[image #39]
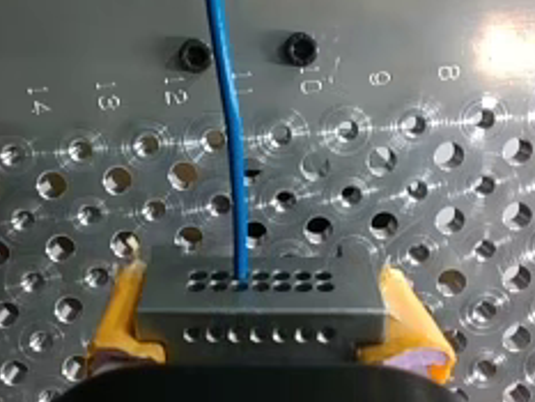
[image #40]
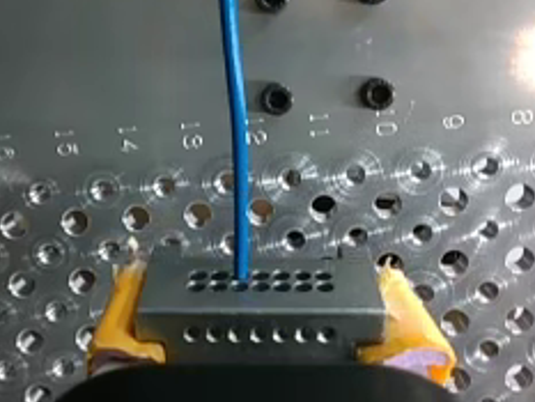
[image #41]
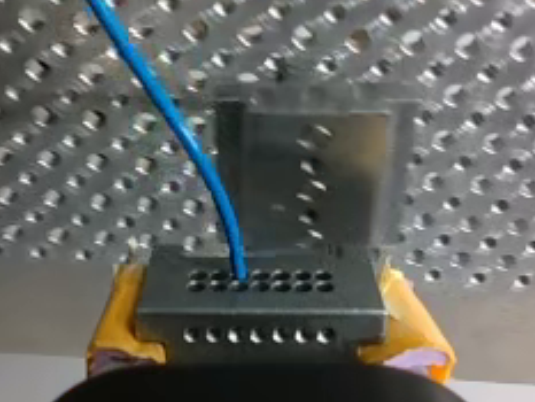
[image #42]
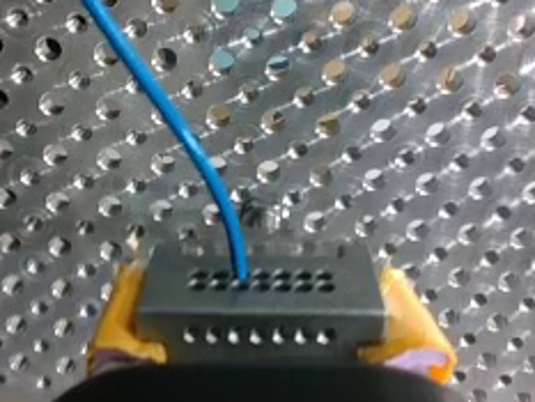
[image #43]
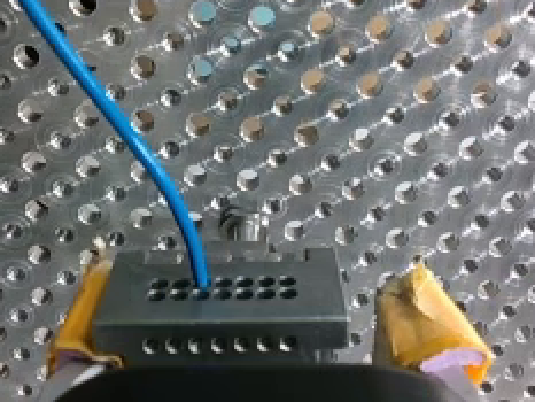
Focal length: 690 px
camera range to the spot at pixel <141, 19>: 23.4 centimeters.
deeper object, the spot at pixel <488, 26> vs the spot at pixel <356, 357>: The spot at pixel <356, 357>.
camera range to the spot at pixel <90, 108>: 24.8 centimeters.
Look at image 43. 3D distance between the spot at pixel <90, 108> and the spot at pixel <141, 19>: 3.8 centimeters.
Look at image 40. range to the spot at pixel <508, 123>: 21.1 centimeters.
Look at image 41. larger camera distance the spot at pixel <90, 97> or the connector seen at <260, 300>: The spot at pixel <90, 97>.
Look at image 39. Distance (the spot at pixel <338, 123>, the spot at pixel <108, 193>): 7.3 centimeters.
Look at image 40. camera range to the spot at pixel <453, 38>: 20.6 centimeters.
